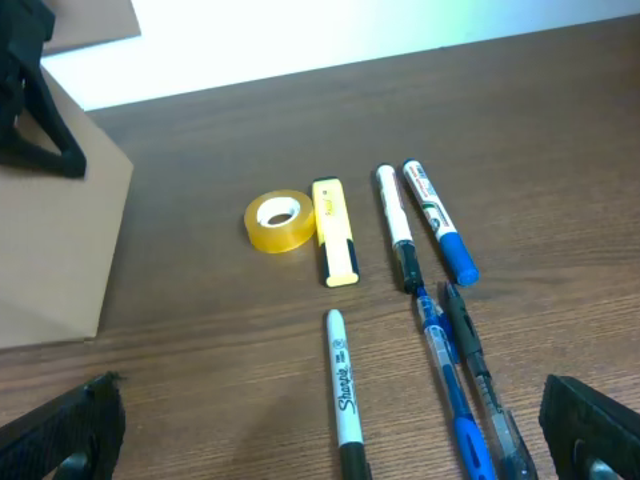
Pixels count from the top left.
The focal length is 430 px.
Question: What translation, sideways and vertical only, points the jaws at the dark pen at (507,428) (centimeters)?
Answer: The in-plane displacement between the gripper axis and the dark pen at (507,428) amounts to 8.6 cm to the right and 10.6 cm down.

Question: Current distance from fingertips to the Sharpie pen at (391,199) (centimeters)?
Answer: The gap from the gripper tips to the Sharpie pen at (391,199) is around 26.0 cm.

Question: How far must you still advance to be level with the dark pen at (507,428) (centimeters)?
Answer: Measured along the approach axis, the fingertips are short of the dark pen at (507,428) by 8.6 cm.

Question: Please estimate how far the blue pen at (454,248) lies ahead of the gripper tips along its pointing axis. In centimeters, please.
Answer: Looking down the gripper's axis, the fingertips are behind the blue pen at (454,248) by 19.5 cm.

Question: On which side, left or right, of the fingers is the tape roll?
Answer: Horizontally, the tape roll is offset from the gripper to the left.

